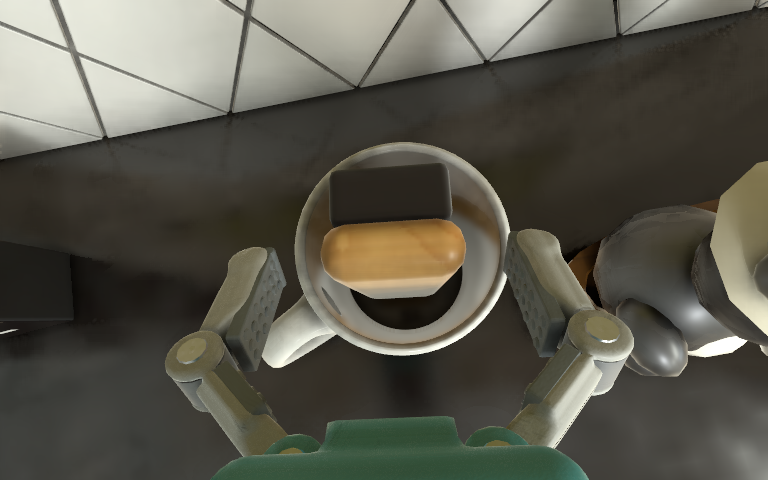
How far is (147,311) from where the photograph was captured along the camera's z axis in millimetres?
239

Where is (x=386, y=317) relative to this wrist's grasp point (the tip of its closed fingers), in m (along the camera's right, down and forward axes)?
(-0.001, 0.040, 0.101)

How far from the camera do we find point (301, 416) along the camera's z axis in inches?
8.67

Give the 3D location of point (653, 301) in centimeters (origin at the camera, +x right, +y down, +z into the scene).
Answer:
(10.3, 2.3, 14.5)

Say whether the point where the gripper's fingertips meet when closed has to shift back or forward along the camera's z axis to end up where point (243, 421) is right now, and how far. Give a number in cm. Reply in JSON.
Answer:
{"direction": "back", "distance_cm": 4.5}

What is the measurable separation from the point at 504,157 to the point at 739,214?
14.6 cm

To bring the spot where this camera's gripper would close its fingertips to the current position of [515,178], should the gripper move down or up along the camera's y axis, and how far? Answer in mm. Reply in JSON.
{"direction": "up", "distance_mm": 44}

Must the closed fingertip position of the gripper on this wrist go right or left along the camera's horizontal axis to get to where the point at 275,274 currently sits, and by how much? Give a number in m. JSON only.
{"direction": "left", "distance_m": 0.035}

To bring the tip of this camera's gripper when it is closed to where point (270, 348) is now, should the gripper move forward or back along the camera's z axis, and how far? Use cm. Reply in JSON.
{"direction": "forward", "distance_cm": 2.9}

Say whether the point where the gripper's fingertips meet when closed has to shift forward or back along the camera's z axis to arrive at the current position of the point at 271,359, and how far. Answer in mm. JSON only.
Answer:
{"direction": "forward", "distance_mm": 32}

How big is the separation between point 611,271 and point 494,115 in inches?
5.22

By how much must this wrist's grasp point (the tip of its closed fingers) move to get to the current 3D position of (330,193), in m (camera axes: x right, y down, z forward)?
(-0.019, -0.019, -0.002)

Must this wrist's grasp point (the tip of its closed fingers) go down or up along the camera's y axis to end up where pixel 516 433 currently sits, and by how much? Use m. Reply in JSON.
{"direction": "down", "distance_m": 0.032}

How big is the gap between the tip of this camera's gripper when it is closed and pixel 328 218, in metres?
0.06

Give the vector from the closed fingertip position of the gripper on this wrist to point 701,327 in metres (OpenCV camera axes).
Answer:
(0.115, 0.027, 0.021)

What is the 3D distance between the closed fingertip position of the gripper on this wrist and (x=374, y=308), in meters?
0.11

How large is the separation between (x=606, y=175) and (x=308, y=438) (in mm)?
238

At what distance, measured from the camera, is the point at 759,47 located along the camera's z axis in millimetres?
246

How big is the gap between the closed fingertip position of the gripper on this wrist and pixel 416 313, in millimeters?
109

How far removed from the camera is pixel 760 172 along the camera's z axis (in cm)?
11.0
